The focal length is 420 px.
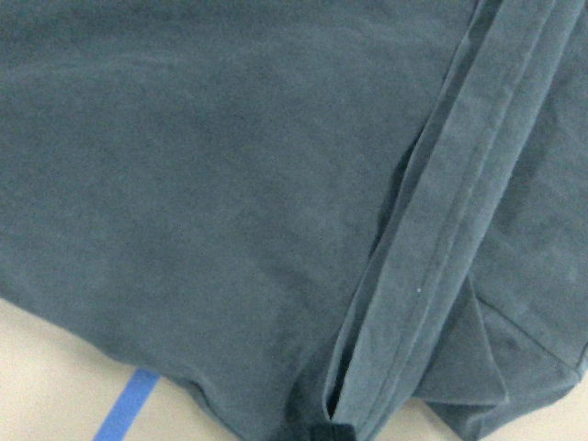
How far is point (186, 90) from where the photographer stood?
0.579ft

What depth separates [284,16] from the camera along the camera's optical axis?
19.1 centimetres

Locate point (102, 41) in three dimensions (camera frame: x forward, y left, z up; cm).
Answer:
(17.6, 8.0, 7.4)

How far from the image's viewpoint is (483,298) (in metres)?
0.189

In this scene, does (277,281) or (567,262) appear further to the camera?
(567,262)

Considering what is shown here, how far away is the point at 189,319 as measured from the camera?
0.543 feet

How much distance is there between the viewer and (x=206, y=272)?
6.62 inches

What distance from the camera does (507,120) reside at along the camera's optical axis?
0.616 feet

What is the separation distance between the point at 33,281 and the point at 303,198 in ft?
0.354

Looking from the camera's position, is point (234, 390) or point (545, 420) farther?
point (545, 420)

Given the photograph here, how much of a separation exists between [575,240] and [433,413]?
0.104 metres

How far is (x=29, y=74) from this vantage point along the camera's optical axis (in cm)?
16.7

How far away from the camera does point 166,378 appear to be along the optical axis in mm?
176

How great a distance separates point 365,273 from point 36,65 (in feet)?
0.513

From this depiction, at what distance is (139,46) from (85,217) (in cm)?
7.5

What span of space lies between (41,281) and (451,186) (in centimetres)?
16.5

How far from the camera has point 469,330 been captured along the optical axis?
0.578ft

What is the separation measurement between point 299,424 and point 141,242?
9.4 centimetres

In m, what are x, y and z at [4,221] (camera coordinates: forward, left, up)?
(0.156, 0.107, -0.001)

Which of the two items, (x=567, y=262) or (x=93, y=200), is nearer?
(x=93, y=200)

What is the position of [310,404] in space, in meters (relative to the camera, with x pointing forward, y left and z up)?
(0.164, -0.006, -0.072)
